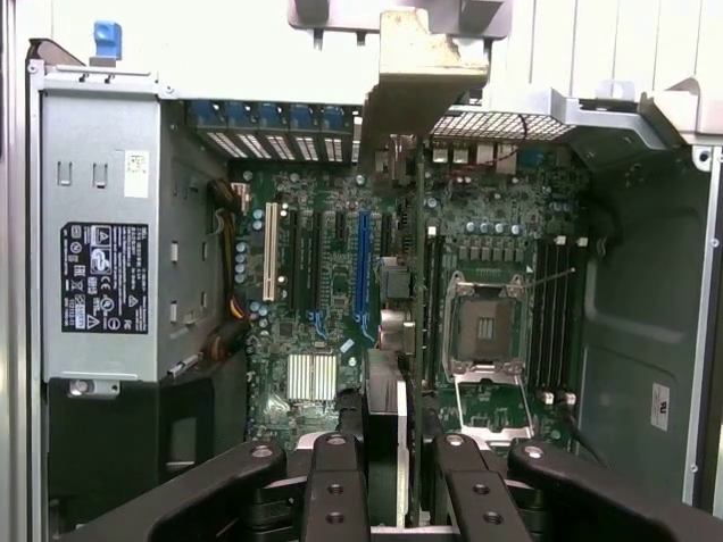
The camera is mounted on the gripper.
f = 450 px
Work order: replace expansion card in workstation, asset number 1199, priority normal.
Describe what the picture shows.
A robot's black gripper holds an upright circuit board or card over the inside of an open desktop computer, with its green motherboard, empty CPU socket and metal-cased power supply in view.
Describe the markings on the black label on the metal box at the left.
white text and symbols
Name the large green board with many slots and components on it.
a motherboard
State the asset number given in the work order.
1199
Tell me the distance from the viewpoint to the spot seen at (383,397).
Close to 12.5 cm.
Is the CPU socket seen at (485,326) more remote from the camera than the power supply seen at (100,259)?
yes
